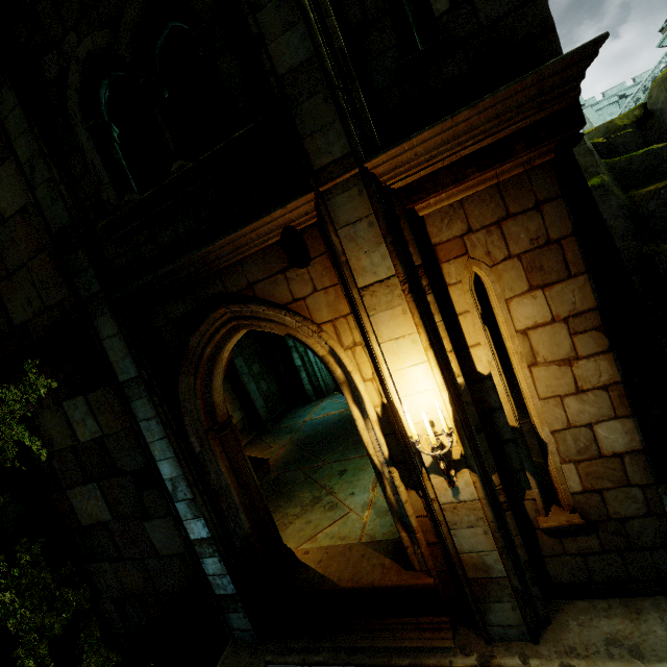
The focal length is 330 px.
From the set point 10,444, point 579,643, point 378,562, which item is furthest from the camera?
point 10,444

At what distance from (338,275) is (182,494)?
3963mm

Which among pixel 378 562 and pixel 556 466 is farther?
pixel 378 562

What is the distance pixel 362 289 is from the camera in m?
3.55

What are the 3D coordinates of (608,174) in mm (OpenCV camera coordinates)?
(7533, -4360, 9148)

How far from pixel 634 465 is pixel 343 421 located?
9504 mm

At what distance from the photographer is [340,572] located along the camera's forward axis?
185 inches

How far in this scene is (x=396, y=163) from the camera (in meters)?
3.30

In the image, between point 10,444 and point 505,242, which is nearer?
point 505,242

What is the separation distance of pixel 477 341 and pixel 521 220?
131 cm

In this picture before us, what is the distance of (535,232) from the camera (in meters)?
3.36

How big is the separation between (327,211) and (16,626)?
8624 millimetres

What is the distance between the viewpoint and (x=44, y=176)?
452cm

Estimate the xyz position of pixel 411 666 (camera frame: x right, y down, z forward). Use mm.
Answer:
(934, 4005, 4012)

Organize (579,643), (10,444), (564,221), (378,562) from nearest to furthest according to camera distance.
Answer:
(564,221) < (579,643) < (378,562) < (10,444)

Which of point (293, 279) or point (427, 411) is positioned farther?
point (293, 279)

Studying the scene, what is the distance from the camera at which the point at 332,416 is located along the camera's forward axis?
13.4m

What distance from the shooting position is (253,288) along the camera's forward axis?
4129 mm

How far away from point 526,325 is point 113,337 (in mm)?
5312

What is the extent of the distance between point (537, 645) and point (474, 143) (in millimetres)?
5389

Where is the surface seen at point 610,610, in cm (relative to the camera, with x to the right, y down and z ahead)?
(314, 314, 379)

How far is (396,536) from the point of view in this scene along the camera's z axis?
5.85 metres

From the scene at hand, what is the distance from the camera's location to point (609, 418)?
349 centimetres
